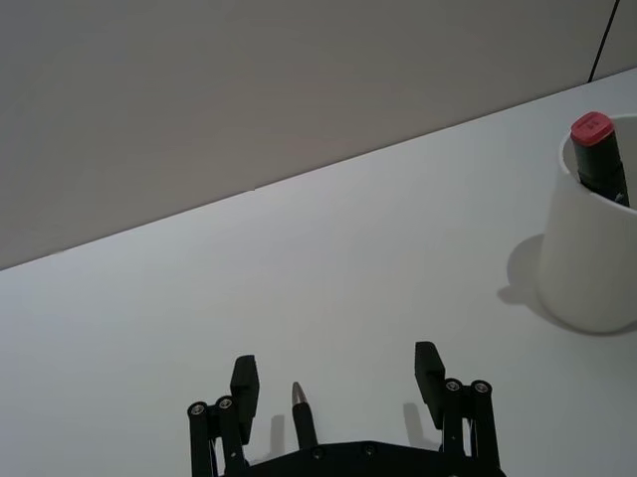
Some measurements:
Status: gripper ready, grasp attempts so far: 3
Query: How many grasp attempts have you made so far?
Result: I have made 3 grasp attempts so far.
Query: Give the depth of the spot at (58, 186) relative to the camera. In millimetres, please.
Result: 317 millimeters.
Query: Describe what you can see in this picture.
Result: Your black gripper is open over a white surface, with a dark pointed object between its fingers and a white cup holding a red-topped dark marker on the right, in front of a plain grey wall.
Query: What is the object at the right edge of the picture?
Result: A white cup or container
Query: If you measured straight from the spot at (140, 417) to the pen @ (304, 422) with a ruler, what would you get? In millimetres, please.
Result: 107 millimeters.
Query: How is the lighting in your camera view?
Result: The lighting is rather dim, with soft shadows on the white surface.
